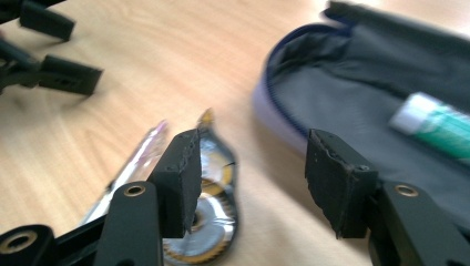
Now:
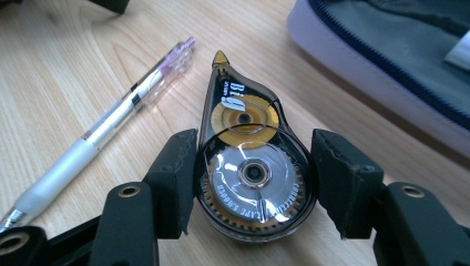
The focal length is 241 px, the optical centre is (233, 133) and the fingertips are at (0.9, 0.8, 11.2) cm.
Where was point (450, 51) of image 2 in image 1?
[393, 116]
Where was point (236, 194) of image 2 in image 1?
out of view
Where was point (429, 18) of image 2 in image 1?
[375, 83]
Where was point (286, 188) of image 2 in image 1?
out of view
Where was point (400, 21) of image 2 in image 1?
[350, 87]
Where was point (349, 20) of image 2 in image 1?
[303, 93]
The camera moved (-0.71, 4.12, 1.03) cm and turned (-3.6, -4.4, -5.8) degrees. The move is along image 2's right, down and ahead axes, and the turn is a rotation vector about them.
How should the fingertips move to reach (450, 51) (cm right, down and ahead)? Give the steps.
Same point in image 1: (393, 116)
Lens distortion: small
With the camera's turn undone = (393, 116) rotated by (3.6, 4.4, 5.8) degrees = (424, 118)
Disparity in y = 118 - 51 = 67 px
Pixels from centre = 118 - 133 = -15 px
Depth = (focal length * move down - pixels from centre * move ahead) / disparity = (241 * 4.12 - (-15) * 1.03) / 67 = (992.92 - (-15.45)) / 67 = 1008.37 / 67 = 15.1 cm
Right of the camera = (x - centre x) * depth / focal length = (450 - 233) * 15.1 / 241 = 13.6 cm
Down from the camera = (y - centre y) * depth / focal length = (51 - 133) * 15.1 / 241 = -5.1 cm
From the fingertips = (right, down, depth) - fingertips = (13.6, -5.1, 15.1) - (0.9, 0.8, 11.2) = (12.7, -5.9, 3.9) cm
Between the fingers? no
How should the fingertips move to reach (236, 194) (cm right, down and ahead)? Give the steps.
Same point in image 1: out of view, so can't triangulate
Depth by eye ≈ 8.5 cm
Right of the camera = (x - centre x) * depth / focal length = (236 - 233) * 8.5 / 241 = 0.1 cm
Down from the camera = (y - centre y) * depth / focal length = (194 - 133) * 8.5 / 241 = 2.2 cm
From the fingertips = (right, down, depth) - fingertips = (0.1, 2.2, 8.5) - (0.9, 0.8, 11.2) = (-0.8, 1.4, -2.7) cm
Between the fingers? maybe
